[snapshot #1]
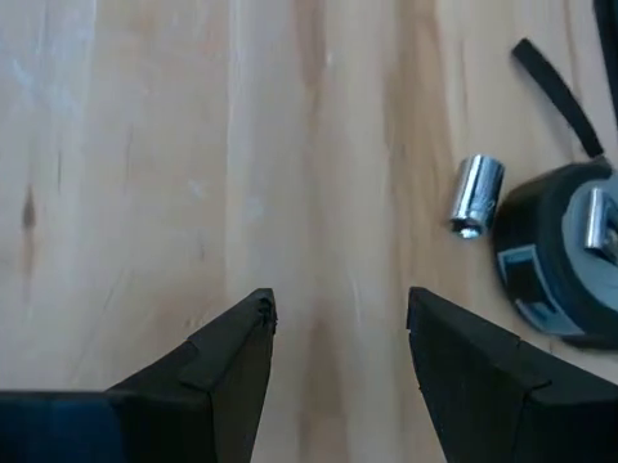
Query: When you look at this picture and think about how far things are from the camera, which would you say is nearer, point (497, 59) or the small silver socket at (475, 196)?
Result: The small silver socket at (475, 196), by the look of it.
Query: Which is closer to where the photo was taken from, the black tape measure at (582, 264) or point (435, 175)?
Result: The nearer one is the black tape measure at (582, 264).
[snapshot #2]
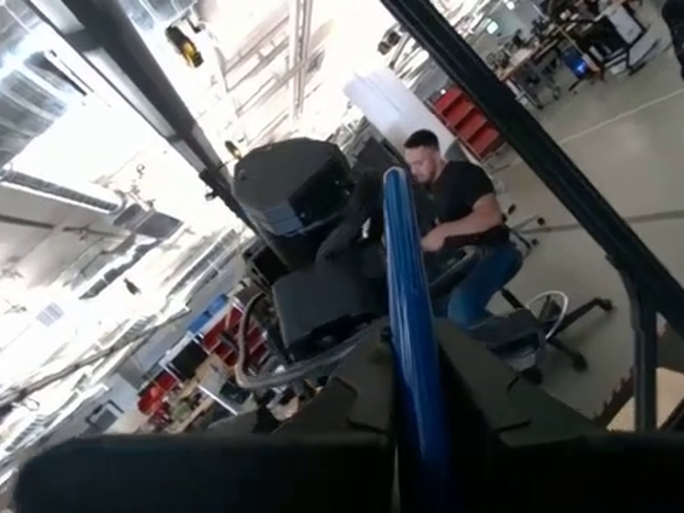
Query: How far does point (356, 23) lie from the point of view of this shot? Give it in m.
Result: Roughly 5.077 metres from the viewpoint.
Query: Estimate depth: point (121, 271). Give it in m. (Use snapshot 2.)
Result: Roughly 5.120 metres from the viewpoint.
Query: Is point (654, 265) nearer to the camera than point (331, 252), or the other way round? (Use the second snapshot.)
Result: Pretty sure it's point (331, 252).
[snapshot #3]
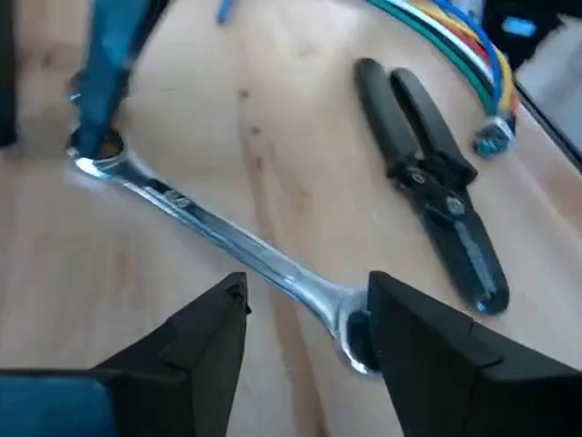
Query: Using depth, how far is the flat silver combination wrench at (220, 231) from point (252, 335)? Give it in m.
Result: My estimate is 0.039 metres.
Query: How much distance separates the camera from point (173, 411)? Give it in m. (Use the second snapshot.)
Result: About 4.891 metres.
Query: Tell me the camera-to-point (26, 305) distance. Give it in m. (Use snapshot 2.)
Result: I'd estimate 4.383 metres.
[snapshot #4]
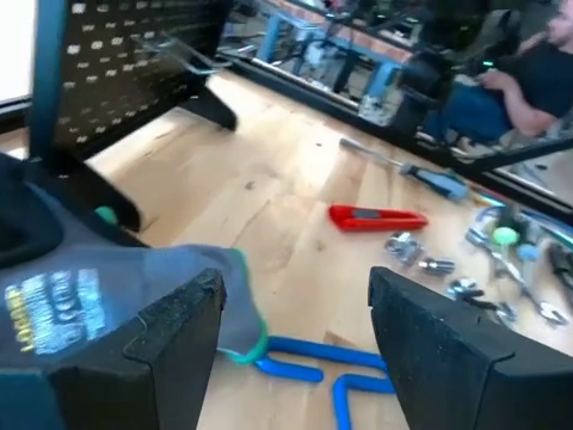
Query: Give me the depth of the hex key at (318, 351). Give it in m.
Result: It's 0.253 metres away.
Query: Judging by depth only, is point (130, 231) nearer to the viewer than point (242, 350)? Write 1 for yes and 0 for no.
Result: 0
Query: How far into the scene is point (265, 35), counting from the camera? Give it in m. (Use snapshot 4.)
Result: Maybe 1.911 metres.
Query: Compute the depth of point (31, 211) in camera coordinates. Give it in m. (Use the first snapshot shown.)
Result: It's 0.119 metres away.
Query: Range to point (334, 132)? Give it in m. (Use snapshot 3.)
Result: Point (334, 132) sits about 0.205 metres away.
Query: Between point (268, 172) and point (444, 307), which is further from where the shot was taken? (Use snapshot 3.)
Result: Point (268, 172) sits farther back.
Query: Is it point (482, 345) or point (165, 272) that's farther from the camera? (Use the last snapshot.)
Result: The more distant is point (165, 272).
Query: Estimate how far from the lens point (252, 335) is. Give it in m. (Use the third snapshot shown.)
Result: Maybe 0.126 metres.
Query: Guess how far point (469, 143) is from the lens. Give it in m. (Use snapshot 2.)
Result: 5.199 metres.
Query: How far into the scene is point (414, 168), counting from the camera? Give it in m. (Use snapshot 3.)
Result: It's about 0.193 metres away.
